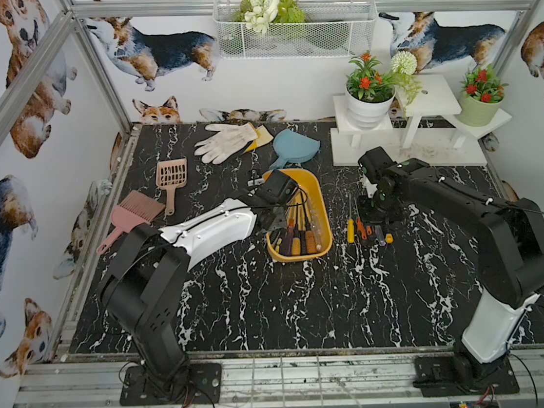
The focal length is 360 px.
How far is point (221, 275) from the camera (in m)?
0.907
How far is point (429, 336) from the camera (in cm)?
81.4
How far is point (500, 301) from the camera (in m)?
0.515
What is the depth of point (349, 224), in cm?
98.3
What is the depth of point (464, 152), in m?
1.139
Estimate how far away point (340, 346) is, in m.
0.803
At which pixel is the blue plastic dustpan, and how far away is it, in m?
(292, 147), 1.177 m
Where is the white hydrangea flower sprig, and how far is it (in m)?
(404, 64), 0.899 m
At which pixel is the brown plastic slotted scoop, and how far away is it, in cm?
(169, 174), 110.6 cm
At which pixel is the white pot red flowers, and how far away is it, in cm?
(370, 93), 89.0 cm
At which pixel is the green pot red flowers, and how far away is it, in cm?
(481, 94), 93.5 cm
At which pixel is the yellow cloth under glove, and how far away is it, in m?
(263, 137), 1.189 m
